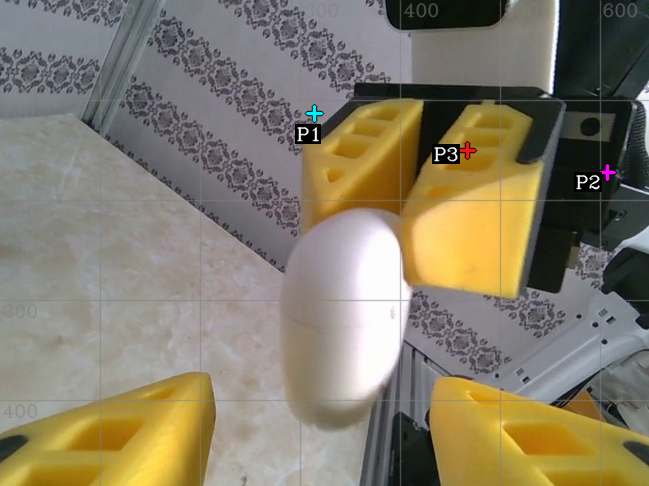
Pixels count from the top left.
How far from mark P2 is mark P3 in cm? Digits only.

6.5

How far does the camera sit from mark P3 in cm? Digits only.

10.6

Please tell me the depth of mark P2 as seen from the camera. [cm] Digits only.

13.8

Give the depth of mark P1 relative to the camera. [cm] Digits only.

74.0

